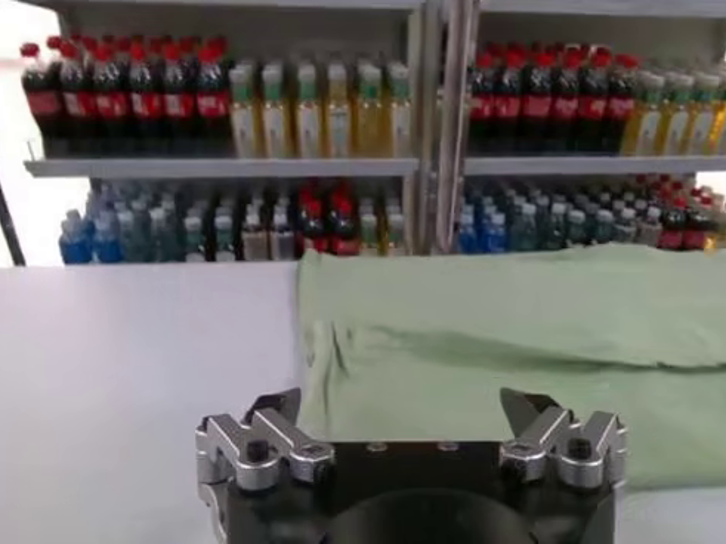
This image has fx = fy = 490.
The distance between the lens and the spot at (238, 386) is 1.1 ft.
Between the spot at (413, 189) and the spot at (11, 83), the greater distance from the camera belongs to the spot at (11, 83).
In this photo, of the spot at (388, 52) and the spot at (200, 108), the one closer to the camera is the spot at (200, 108).
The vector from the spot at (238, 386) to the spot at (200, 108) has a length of 3.0 ft.
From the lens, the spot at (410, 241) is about 4.1 ft away.
